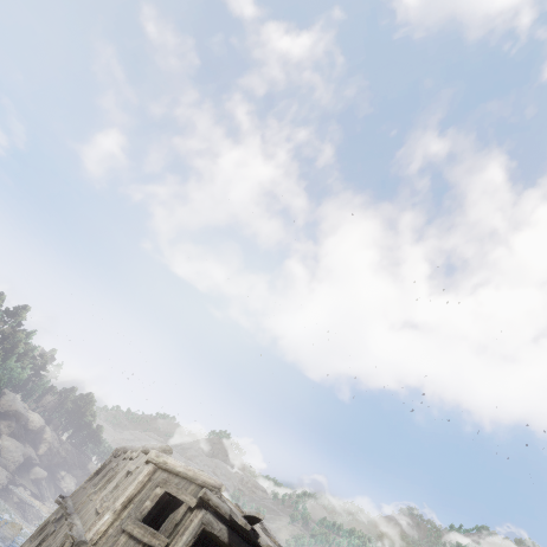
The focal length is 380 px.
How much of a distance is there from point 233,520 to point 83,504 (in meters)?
6.15

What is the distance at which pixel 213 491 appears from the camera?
1133 cm

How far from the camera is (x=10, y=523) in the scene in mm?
39199

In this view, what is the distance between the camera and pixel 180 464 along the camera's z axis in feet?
36.9

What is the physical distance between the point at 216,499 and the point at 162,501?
185 inches

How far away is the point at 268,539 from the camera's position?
10965 millimetres

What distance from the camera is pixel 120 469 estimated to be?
13.2 meters

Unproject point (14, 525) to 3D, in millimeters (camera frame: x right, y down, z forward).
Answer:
(-26876, 26648, 39243)

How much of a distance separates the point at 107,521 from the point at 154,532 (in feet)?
4.38

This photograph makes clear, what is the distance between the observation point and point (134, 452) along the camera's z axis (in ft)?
43.5

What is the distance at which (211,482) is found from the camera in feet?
37.4

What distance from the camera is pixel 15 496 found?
5854 cm

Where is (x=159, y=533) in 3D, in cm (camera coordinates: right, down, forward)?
(-322, 750, 1039)

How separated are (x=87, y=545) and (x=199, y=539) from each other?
4452 millimetres

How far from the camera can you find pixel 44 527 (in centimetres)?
1561

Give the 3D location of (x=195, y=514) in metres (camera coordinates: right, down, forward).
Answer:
(-2.27, 7.26, 10.83)
